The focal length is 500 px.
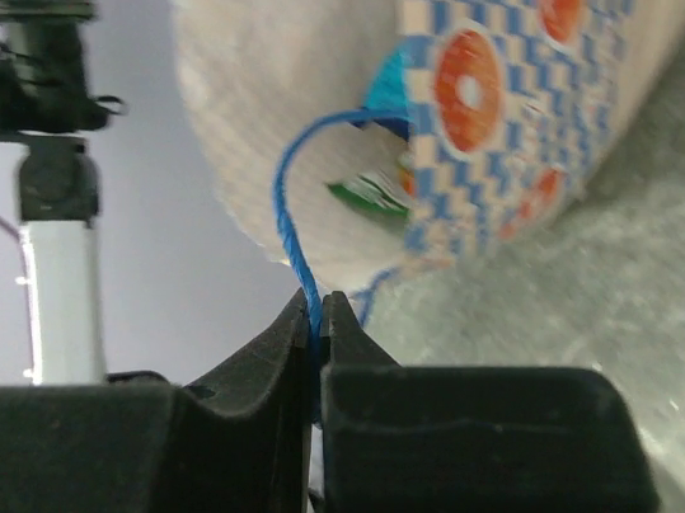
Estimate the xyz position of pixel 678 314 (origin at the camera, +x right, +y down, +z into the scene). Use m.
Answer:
(0.212, 0.037, 0.315)

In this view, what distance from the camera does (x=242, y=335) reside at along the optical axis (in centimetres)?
80.0

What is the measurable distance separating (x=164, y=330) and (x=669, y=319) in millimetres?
653

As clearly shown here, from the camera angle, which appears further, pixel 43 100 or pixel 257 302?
pixel 257 302

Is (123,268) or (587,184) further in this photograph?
(123,268)

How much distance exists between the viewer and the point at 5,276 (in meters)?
0.648

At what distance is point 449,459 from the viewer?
3.1cm

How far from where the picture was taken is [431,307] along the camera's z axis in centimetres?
60.9

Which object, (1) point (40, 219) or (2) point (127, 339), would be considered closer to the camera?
(1) point (40, 219)

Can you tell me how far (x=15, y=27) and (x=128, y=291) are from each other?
16.62 inches

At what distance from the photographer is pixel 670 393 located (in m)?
0.318

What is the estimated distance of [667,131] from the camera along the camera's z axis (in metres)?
0.325

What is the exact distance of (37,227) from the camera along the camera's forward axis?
42.6 centimetres

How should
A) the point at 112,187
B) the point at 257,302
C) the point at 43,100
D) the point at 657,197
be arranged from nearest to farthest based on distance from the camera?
the point at 657,197 → the point at 43,100 → the point at 112,187 → the point at 257,302

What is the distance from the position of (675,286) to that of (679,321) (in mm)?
22

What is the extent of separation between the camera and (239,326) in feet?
2.595

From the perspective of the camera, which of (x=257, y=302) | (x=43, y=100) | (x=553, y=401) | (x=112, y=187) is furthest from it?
(x=257, y=302)

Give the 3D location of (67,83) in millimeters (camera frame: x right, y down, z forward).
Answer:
(-233, -147, 413)

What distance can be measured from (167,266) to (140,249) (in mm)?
44

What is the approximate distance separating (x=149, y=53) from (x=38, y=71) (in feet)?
0.709

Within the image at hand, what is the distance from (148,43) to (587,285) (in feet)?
1.777

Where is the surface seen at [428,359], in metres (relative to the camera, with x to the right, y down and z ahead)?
(0.104, 0.125, 0.609)

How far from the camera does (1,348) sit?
696 mm
